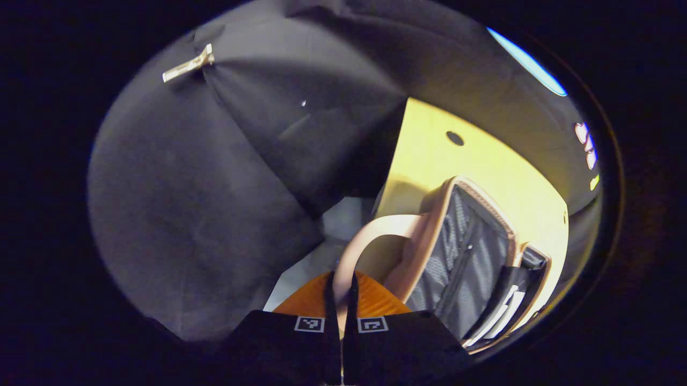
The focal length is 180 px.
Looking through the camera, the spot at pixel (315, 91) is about 13.5 inches away.
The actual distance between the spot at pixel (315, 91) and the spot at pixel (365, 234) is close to 15.5 inches.
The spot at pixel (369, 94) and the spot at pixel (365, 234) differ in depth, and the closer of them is the spot at pixel (365, 234).
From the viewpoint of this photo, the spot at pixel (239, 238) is 15.9 inches away.
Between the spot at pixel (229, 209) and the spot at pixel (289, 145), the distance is 9.6 inches.
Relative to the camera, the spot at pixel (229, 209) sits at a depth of 13.5 inches.
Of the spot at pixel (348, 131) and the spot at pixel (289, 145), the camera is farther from the spot at pixel (348, 131).
